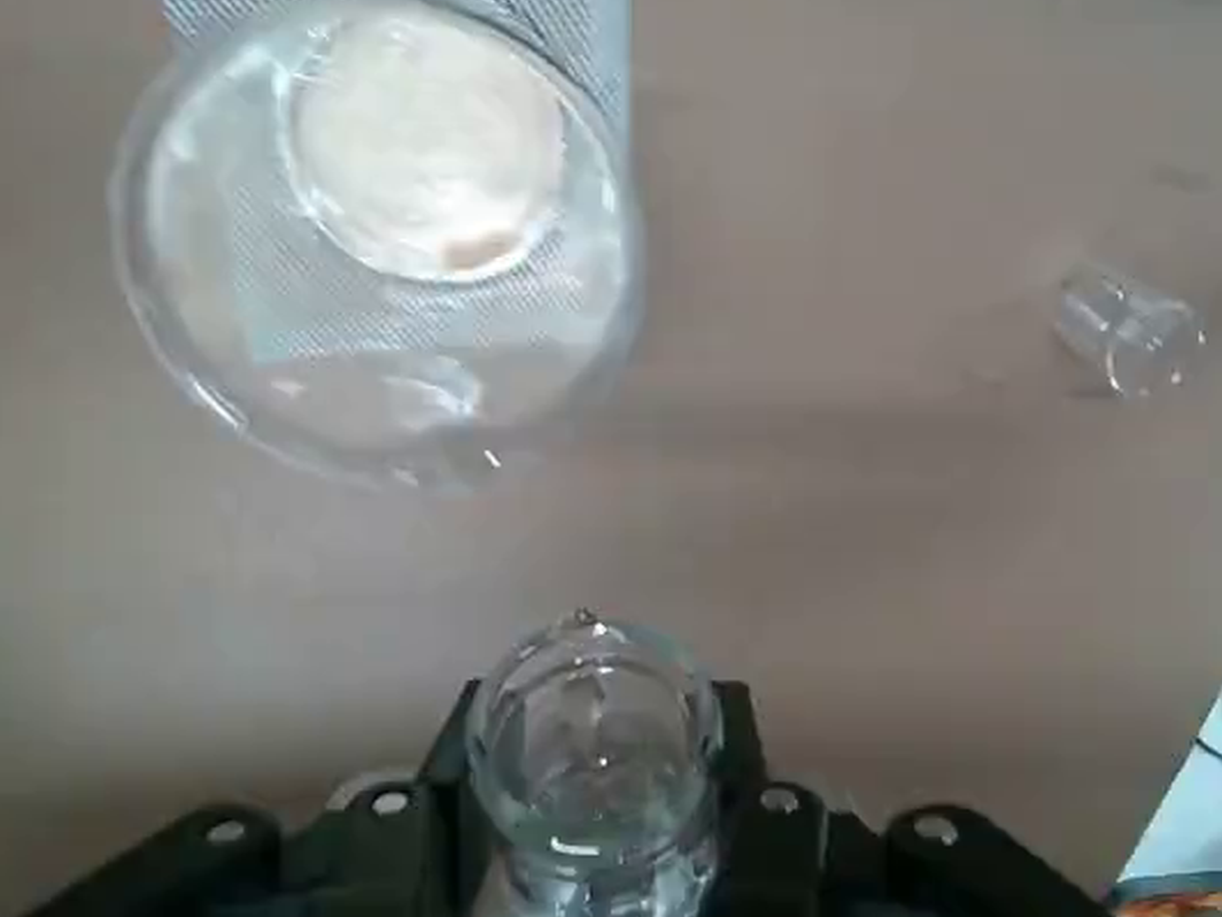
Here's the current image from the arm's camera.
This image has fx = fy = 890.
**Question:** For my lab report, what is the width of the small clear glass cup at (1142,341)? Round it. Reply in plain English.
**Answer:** Measured across, the small clear glass cup at (1142,341) comes to 5 cm.

